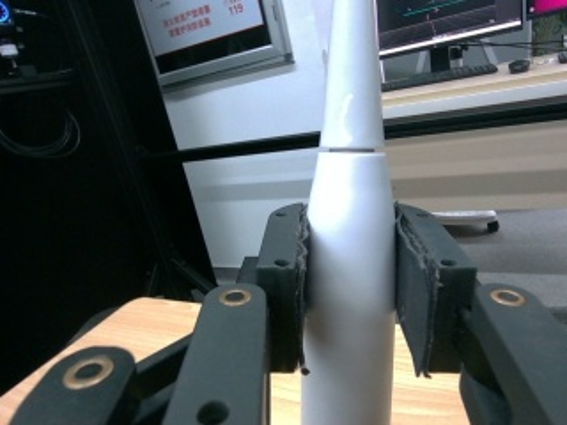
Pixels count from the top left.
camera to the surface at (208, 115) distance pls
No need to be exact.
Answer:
about 1.6 m
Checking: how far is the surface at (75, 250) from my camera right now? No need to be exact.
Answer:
about 1.4 m
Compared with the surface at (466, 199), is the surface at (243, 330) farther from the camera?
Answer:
no
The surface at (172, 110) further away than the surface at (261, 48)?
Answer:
yes
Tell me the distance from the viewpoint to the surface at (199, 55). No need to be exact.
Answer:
about 1.5 m
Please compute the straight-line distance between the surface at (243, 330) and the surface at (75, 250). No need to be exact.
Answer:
about 1.5 m
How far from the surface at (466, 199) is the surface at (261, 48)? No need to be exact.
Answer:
about 0.9 m
